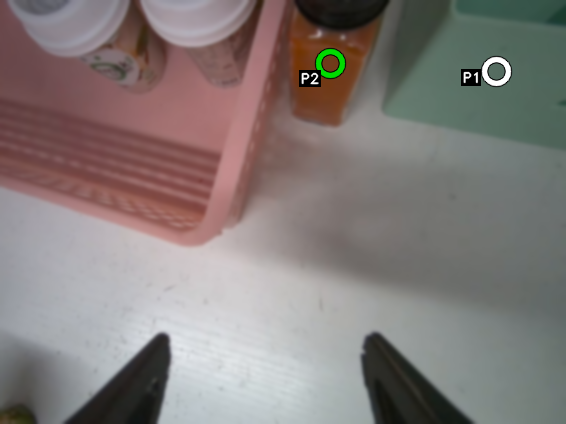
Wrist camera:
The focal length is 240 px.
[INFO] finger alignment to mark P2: Right: 3.3 centimetres, up: 9.5 centimetres.
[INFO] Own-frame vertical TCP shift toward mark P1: Up.
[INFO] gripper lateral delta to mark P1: Right: 12.0 centimetres.
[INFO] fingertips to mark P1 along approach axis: 8.0 centimetres.
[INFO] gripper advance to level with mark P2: 8.2 centimetres.
